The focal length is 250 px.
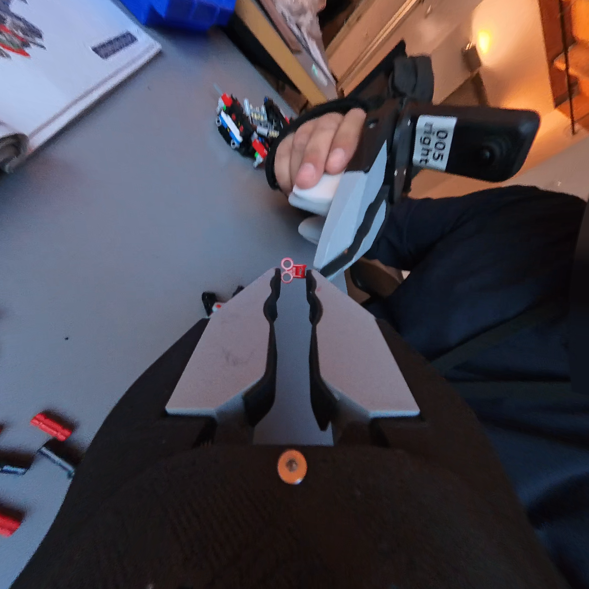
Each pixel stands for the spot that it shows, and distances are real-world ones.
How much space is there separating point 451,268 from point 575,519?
25.6cm

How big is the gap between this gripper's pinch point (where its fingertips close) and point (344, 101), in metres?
0.151

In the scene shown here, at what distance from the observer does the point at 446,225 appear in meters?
0.380

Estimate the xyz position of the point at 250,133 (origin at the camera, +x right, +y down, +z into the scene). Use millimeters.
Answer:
(-55, -198, 305)

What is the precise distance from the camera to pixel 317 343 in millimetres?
85

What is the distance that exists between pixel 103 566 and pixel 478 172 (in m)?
0.269

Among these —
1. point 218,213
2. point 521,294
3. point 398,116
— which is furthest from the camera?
point 521,294

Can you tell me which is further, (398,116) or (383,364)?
(398,116)

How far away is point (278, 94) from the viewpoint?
1.757ft

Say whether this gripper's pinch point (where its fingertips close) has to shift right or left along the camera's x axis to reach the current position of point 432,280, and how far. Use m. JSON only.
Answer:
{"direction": "right", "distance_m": 0.190}

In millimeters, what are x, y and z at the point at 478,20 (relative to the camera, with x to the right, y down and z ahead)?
(2987, -4447, 4013)

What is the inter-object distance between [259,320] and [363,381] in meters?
0.043

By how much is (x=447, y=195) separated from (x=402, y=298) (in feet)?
15.825

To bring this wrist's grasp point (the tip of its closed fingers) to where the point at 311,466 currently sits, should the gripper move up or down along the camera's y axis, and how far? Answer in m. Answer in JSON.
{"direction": "down", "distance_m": 0.050}

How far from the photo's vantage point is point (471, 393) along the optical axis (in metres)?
0.262

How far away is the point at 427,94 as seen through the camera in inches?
41.82

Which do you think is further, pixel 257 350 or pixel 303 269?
pixel 303 269

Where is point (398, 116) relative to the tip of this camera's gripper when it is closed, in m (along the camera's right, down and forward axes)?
(0.075, -0.112, 0.024)

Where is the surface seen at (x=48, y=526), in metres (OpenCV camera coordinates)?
(-0.095, 0.089, 0.095)

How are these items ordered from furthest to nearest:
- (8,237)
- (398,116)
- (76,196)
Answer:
(398,116) → (76,196) → (8,237)

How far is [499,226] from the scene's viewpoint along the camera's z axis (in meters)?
0.325

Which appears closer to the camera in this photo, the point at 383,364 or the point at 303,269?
the point at 383,364

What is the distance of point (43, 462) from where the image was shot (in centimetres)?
10.1

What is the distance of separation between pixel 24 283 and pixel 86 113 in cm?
14.8

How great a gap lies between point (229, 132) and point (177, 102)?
2.36 inches

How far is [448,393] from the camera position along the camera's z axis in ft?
0.224

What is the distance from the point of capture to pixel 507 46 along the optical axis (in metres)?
4.011
